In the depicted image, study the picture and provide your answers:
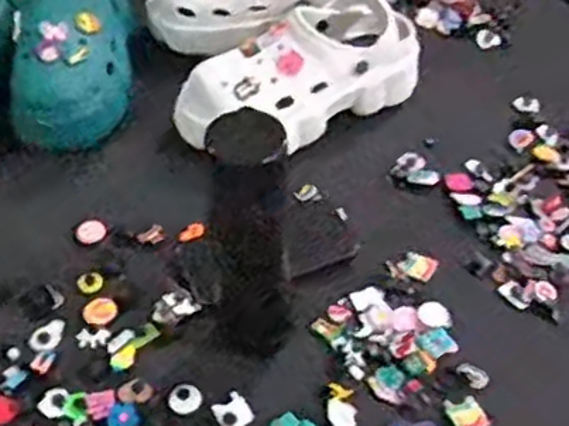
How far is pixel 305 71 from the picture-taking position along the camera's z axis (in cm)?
89.8

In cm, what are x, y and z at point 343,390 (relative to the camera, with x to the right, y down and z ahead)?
(5.0, 14.9, 72.9)

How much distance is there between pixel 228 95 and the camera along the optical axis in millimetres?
878

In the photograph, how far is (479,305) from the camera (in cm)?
78.5

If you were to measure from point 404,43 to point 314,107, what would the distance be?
12.3 centimetres

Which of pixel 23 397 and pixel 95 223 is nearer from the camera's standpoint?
pixel 23 397

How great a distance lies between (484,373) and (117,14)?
1.778 feet

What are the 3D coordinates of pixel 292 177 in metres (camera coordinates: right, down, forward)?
(0.009, -0.036, 0.889)

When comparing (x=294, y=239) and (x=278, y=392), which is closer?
(x=278, y=392)

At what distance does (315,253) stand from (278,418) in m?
0.178

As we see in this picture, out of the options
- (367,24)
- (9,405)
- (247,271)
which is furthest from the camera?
(367,24)

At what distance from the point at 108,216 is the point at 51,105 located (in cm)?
13.9

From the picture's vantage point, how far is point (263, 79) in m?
0.882

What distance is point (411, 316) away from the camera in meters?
0.776

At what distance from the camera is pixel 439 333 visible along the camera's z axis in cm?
76.3

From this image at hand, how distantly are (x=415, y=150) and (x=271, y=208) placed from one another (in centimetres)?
17.2

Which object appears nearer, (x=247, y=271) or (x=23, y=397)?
(x=23, y=397)

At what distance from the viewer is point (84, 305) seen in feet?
2.604

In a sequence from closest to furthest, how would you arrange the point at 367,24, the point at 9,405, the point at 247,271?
the point at 9,405 → the point at 247,271 → the point at 367,24

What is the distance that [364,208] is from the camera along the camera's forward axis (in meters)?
0.861

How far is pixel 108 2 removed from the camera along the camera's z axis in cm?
94.7

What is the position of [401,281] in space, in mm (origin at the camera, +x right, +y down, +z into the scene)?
(109, 64, 808)

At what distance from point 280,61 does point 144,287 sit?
26.9cm
